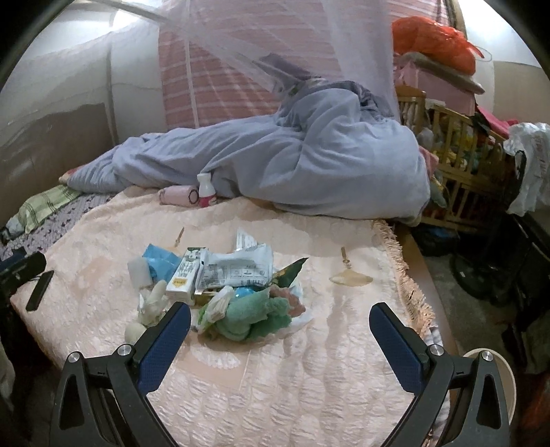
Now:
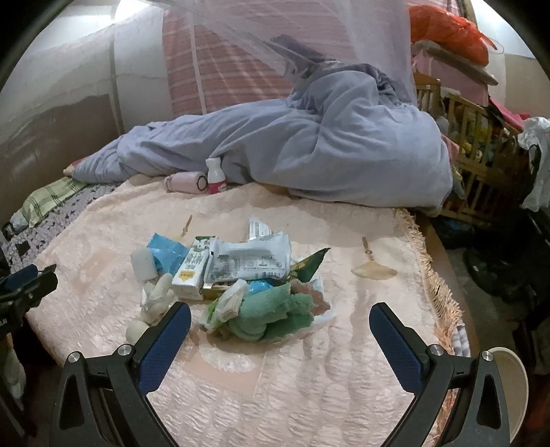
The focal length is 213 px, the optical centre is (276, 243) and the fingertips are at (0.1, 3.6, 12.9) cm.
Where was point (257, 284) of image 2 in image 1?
[242, 290]
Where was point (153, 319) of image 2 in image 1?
[150, 321]
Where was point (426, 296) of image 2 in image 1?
[400, 300]
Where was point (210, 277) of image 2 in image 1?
[201, 284]
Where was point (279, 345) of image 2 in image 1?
[262, 344]
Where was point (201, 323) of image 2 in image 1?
[193, 325]
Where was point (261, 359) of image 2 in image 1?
[246, 356]
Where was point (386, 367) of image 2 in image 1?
[358, 363]
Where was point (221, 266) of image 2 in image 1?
[210, 274]
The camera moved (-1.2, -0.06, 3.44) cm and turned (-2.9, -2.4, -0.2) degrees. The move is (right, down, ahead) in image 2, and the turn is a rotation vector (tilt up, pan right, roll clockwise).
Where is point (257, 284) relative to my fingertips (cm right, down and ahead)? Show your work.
In image 1: (242, 290)
Lens distortion: small
With the camera's turn undone = (242, 290) rotated by (2.9, 2.4, 0.2) degrees = (251, 278)
Parallax in x = 251 - 257 = -6 px, too small to triangulate
Estimated depth ≈ 27.5 cm
Right of the camera ≈ -2.6 cm
Down from the camera ≈ 5.5 cm
From the fingertips = (right, down, depth) - fingertips = (-2.6, 5.5, 27.5) - (0.1, 3.6, 12.9) = (-2.7, 1.9, 14.6) cm
Between the fingers? no
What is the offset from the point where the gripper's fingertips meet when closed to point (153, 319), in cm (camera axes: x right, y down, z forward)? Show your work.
In image 1: (150, 321)
Lens distortion: too large to triangulate
Estimated depth ≈ 22.1 cm
Right of the camera ≈ -15.4 cm
Down from the camera ≈ 9.5 cm
From the fingertips = (right, down, depth) - fingertips = (-15.4, 9.5, 22.1) - (0.1, 3.6, 12.9) = (-15.5, 5.9, 9.2) cm
Between the fingers? no
